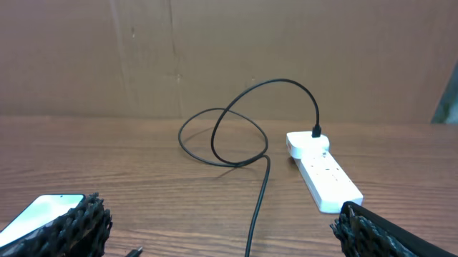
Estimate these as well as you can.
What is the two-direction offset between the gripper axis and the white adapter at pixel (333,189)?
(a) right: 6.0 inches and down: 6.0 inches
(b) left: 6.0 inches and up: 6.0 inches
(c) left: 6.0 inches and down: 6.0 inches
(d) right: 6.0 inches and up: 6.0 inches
(a) right: 6.0 inches and down: 6.0 inches
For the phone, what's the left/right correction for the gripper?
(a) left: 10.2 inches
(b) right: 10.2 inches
(a) left: 10.2 inches
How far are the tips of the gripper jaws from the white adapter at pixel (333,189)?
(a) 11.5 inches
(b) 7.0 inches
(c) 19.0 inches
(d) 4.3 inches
(a) 11.5 inches
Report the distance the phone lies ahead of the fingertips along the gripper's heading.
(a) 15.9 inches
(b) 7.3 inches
(b) 7.3 inches
